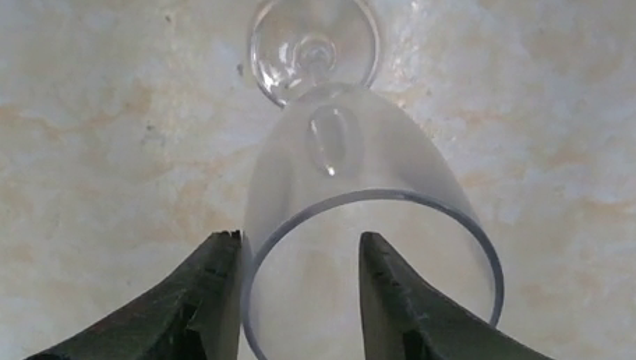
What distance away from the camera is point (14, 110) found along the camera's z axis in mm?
319

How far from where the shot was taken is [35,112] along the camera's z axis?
12.59 inches

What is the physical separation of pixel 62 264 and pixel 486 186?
0.26 metres

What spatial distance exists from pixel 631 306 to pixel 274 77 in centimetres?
27.5

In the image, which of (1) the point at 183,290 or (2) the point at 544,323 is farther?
(2) the point at 544,323

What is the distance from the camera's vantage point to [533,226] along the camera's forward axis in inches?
14.33

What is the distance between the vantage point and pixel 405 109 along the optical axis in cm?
32.7

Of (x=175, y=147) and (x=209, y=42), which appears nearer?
(x=209, y=42)

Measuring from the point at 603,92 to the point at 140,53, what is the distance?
9.79 inches

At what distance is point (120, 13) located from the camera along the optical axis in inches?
11.75

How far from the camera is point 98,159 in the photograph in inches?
13.13

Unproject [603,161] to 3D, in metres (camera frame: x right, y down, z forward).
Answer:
(0.164, -0.011, 0.346)

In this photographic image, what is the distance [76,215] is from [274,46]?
153 millimetres

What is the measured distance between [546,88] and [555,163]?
47 mm

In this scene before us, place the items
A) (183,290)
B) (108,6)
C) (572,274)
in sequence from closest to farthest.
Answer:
(183,290)
(108,6)
(572,274)

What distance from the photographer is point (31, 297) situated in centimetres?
37.3

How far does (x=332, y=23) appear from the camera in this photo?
1.000 feet

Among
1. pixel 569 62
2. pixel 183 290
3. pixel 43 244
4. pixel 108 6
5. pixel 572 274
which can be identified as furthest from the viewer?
pixel 572 274

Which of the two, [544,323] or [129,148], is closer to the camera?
[129,148]

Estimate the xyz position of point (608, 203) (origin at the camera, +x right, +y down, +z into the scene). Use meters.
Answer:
(0.173, 0.013, 0.359)

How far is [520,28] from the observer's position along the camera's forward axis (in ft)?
1.02

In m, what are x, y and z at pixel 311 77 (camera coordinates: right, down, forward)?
(-0.003, -0.054, 0.317)

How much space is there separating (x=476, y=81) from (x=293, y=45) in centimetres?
10.0
